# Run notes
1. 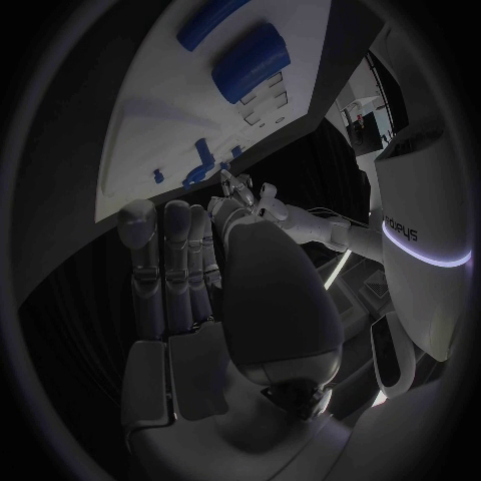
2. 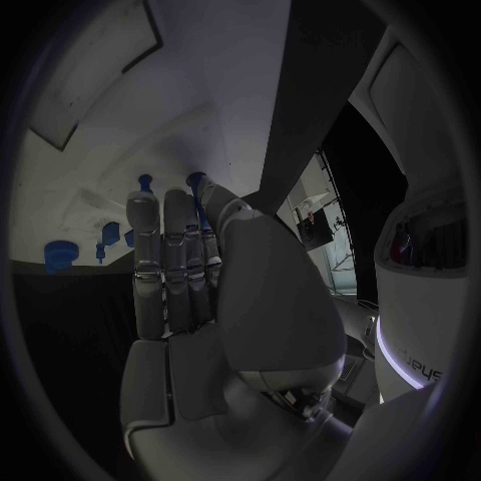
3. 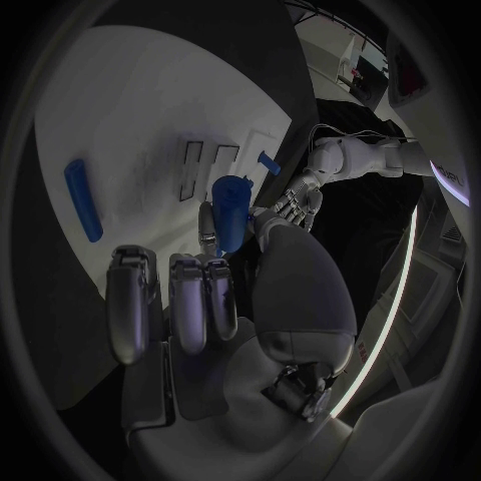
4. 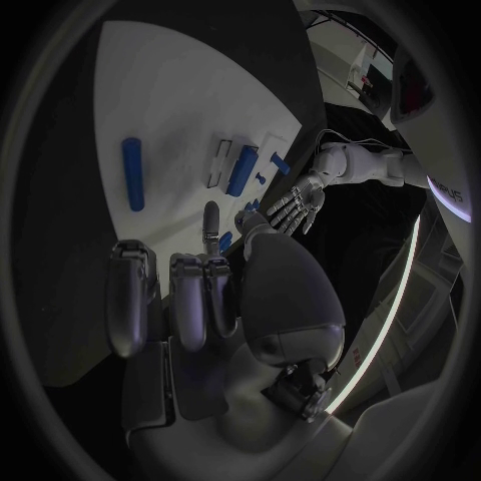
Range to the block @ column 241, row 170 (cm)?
17.8 centimetres
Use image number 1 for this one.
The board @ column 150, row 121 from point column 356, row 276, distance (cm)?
310.2 centimetres
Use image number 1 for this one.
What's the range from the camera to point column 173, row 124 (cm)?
10.5 centimetres
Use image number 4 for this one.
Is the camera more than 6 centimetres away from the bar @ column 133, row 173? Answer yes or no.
Yes
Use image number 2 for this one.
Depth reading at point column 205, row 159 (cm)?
11.2 centimetres
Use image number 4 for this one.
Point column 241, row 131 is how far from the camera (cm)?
15.7 centimetres
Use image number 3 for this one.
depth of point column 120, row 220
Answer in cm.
9.6 centimetres
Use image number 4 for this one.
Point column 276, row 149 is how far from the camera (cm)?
26.7 centimetres
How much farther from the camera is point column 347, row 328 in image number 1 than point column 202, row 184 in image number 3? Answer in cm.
136.5 centimetres
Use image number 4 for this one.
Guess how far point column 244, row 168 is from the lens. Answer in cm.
17.5 centimetres
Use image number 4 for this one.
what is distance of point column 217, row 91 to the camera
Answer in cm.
9.7 centimetres
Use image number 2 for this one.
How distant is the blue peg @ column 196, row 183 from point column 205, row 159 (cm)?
1.9 centimetres
